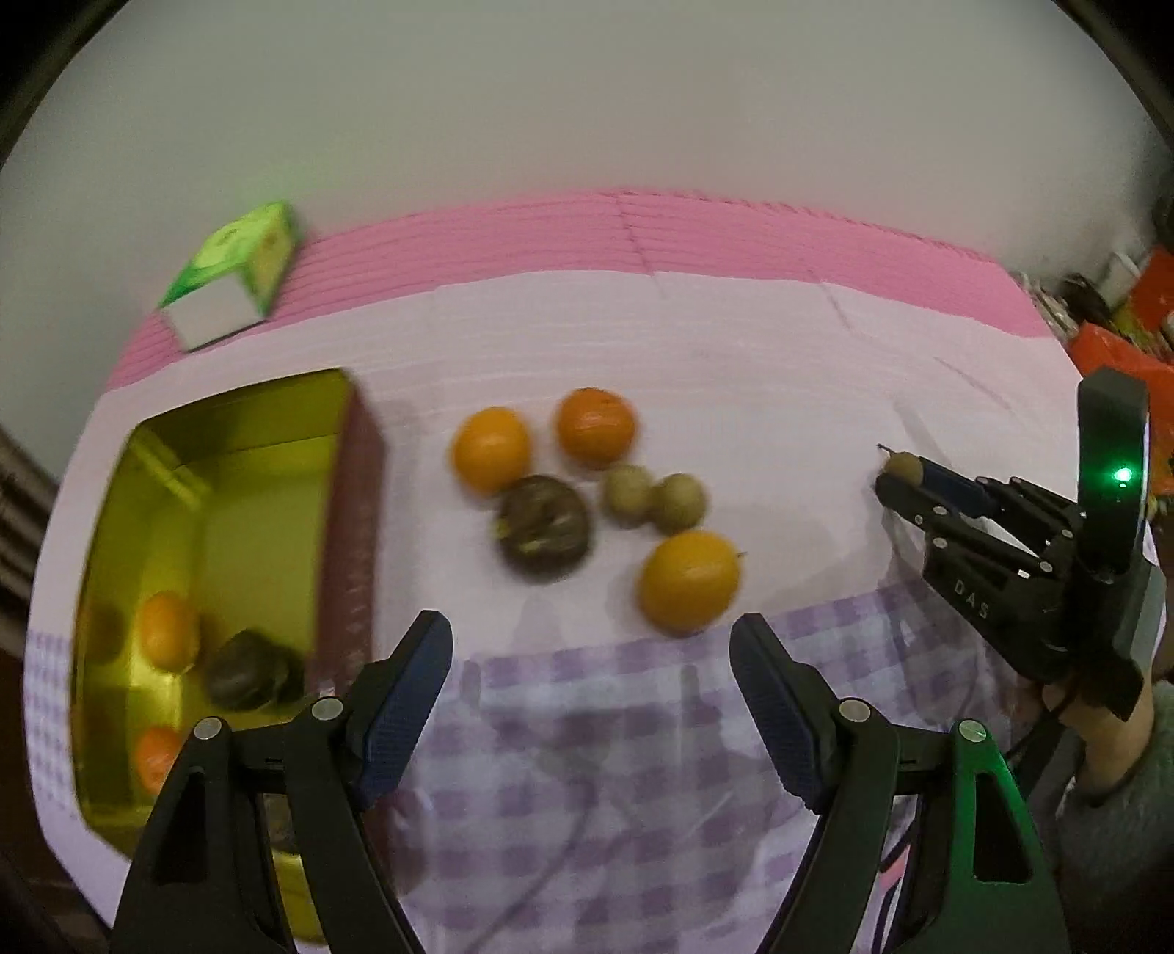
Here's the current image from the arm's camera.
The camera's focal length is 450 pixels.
In reality, the yellow-orange citrus fruit at x=491, y=445 is 3.5 centimetres wide.
The width across the dark brown fruit at x=544, y=521 works out to 3.7 centimetres.
